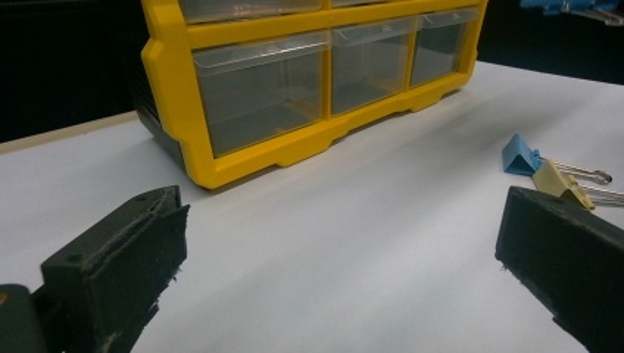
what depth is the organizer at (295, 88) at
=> 270 mm
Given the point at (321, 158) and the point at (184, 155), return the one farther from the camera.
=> The point at (321, 158)
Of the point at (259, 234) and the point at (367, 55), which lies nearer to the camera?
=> The point at (259, 234)
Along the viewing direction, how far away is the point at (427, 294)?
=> 177 mm
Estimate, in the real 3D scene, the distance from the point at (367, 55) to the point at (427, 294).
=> 225 mm
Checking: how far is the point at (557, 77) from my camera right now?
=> 478 mm
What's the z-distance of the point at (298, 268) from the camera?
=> 195 mm
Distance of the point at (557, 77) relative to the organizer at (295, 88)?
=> 443 mm
